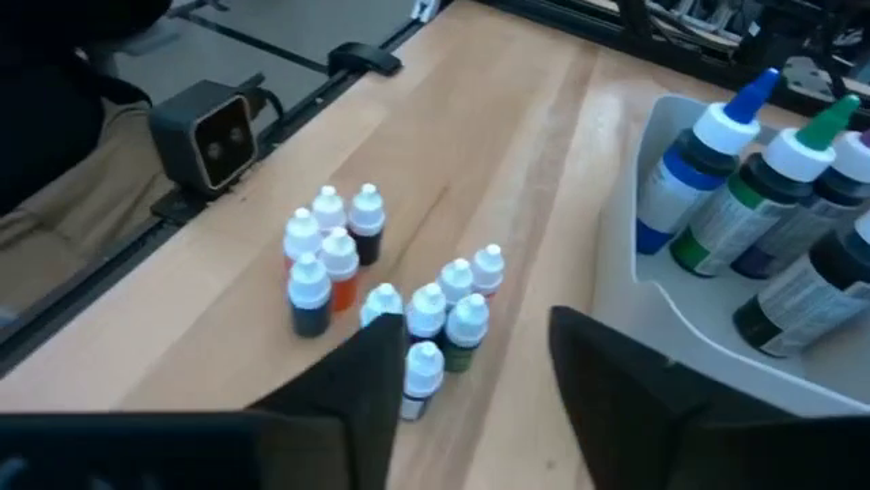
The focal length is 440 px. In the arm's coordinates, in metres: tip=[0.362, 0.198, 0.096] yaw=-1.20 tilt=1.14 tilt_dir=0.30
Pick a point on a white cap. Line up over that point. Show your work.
White cap: at (424, 360)
Going straight down, the gripper lands at: (426, 460)
Offset right in the picture ≈ -0.007 m
Offset up in the picture ≈ 0.021 m
Picture right, in the arm's axes = (cos(yaw), sin(yaw)) = (cos(-1.20), sin(-1.20)) = (0.362, -0.932)
Picture up, in the arm's axes = (-sin(yaw), cos(yaw)) = (0.932, 0.362)
Move = offset right · picture right + offset up · picture up = -0.007 · (0.362, -0.932) + 0.021 · (0.932, 0.362) = (0.017, 0.014) m
Goal = tip + move = (0.362, 0.198) + (0.017, 0.014) = (0.379, 0.212) m
Length of the move = √(0.017² + 0.014²) = 0.022 m
Lined up already (within 0.02 m)? 0.022 ≥ 0.02, so no
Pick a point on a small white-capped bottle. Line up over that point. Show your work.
Small white-capped bottle: at (385, 290)
Going straight down, the gripper lands at: (426, 460)
Offset right in the picture ≈ -0.025 m
Offset up in the picture ≈ 0.047 m
Picture right, in the arm's axes = (cos(yaw), sin(yaw)) = (cos(-1.20), sin(-1.20)) = (0.362, -0.932)
Picture up, in the arm's axes = (-sin(yaw), cos(yaw)) = (0.932, 0.362)
Move = offset right · picture right + offset up · picture up = -0.025 · (0.362, -0.932) + 0.047 · (0.932, 0.362) = (0.035, 0.040) m
Goal = tip + move = (0.362, 0.198) + (0.035, 0.040) = (0.397, 0.238) m
Length of the move = √(0.035² + 0.040²) = 0.053 m
Lined up already (within 0.02 m)? 0.053 ≥ 0.02, so no
